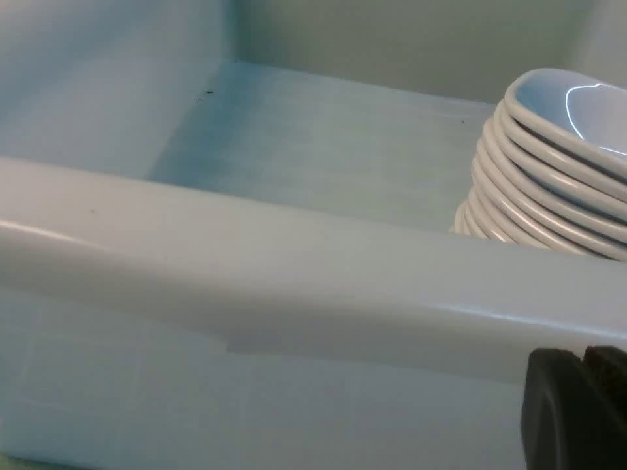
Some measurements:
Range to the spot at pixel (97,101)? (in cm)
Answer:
Around 33.5 centimeters
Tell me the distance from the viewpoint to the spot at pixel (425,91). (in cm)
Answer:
Around 59.3 centimeters
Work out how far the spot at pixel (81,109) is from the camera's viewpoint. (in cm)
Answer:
Around 31.7 centimeters
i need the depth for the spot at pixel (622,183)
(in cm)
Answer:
Around 18.3 centimeters
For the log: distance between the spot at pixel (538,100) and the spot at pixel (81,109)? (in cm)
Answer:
Around 22.7 centimeters
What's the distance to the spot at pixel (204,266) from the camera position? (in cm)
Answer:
Around 12.6 centimeters
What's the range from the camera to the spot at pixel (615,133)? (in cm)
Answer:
Around 24.7 centimeters
